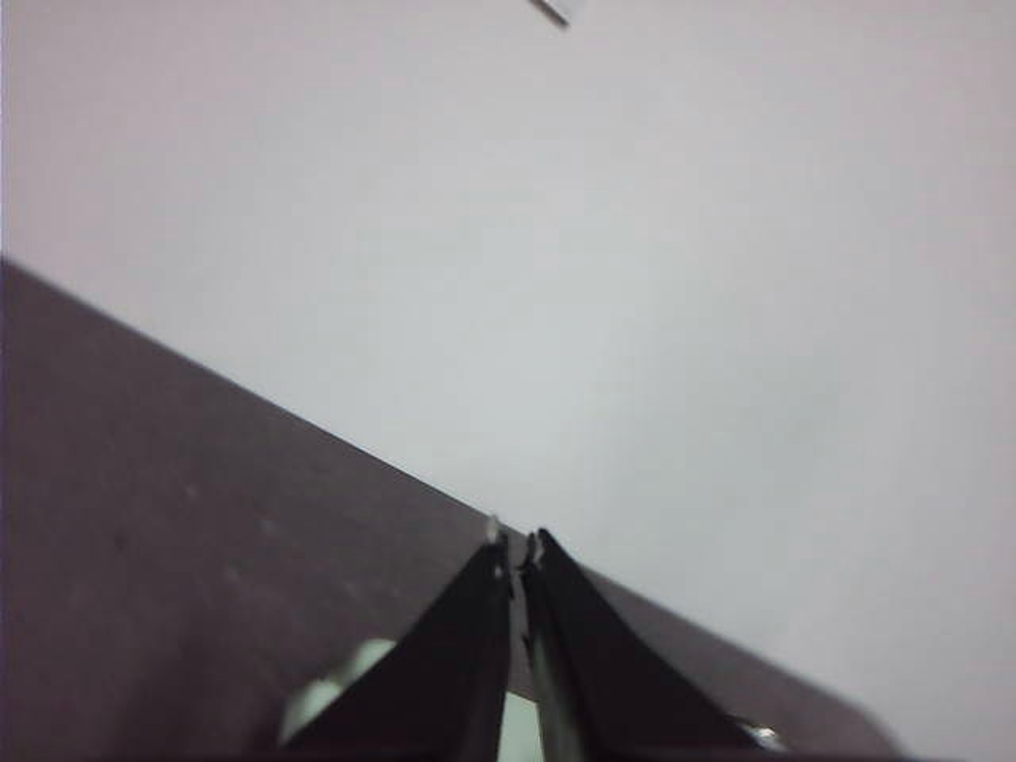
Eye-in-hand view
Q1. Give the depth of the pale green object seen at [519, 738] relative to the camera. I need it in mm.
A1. From the lens, the pale green object seen at [519, 738] is about 418 millimetres away.

